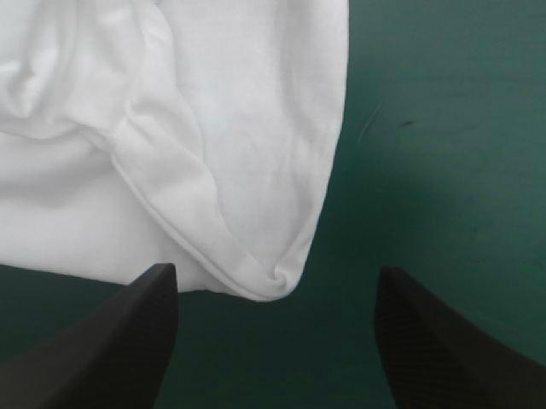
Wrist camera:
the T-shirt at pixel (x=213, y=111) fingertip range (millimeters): 68
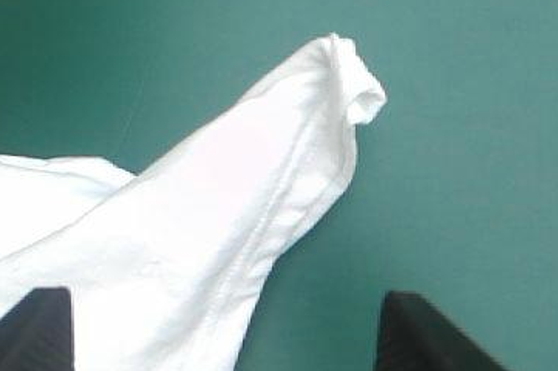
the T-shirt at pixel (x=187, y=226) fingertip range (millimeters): 184
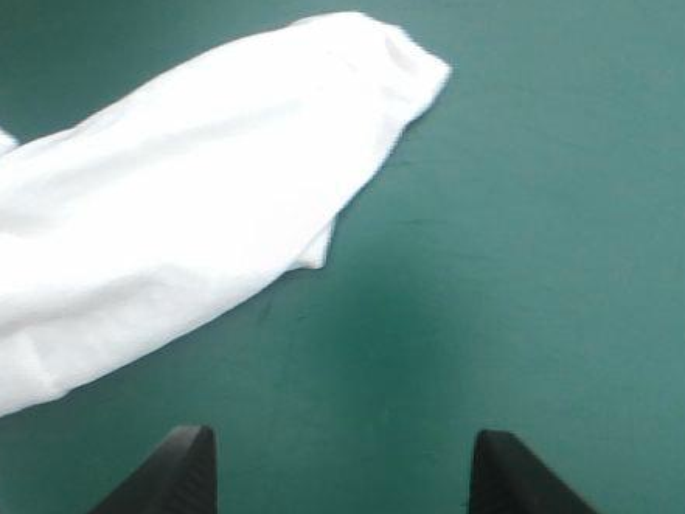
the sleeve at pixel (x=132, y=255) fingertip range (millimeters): 179
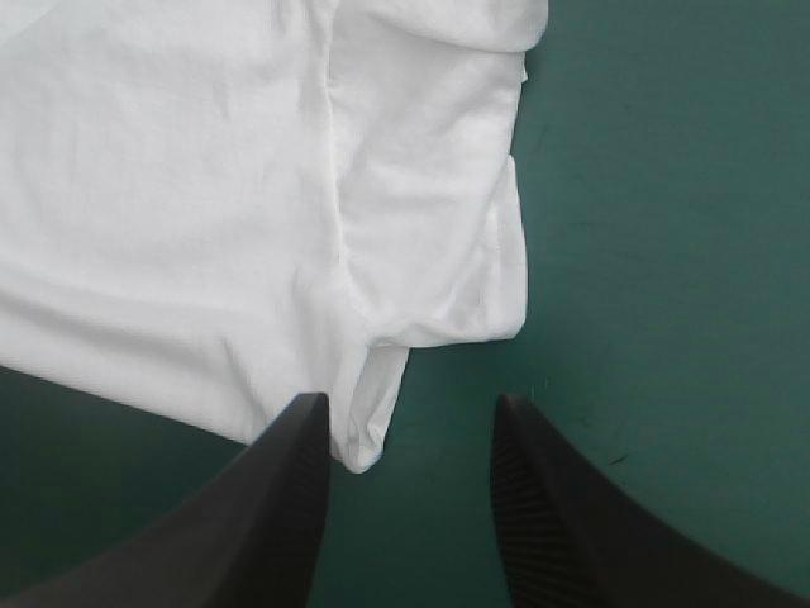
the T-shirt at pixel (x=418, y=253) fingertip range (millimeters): 164
